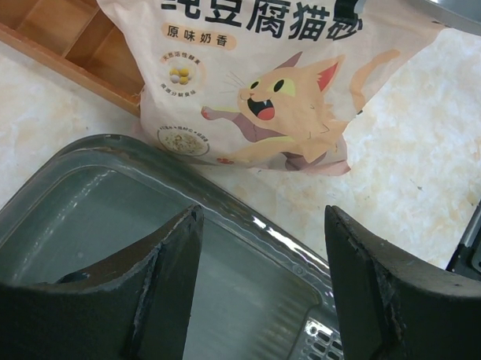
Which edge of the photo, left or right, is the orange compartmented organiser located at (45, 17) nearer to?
Left
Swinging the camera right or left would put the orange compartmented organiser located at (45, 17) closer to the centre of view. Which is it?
Left
